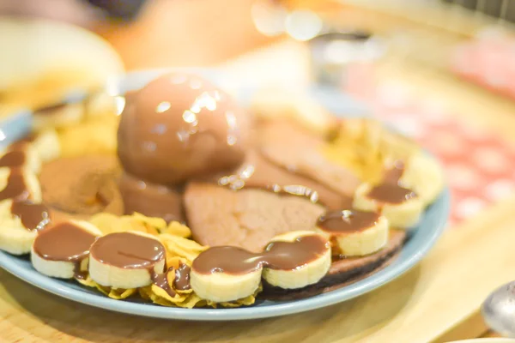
What's the distance to the scoop of ice cream near (x=181, y=129) from the camera position? [centimetres] Round it. Digits only. 42
I'm wondering whether the scoop of ice cream near (x=181, y=129) is less wide than 12 cm. Return a boolean. true
Please work out how wide the round banana slice near (x=126, y=260) is. [centimetres] Round it. Digits only. 3
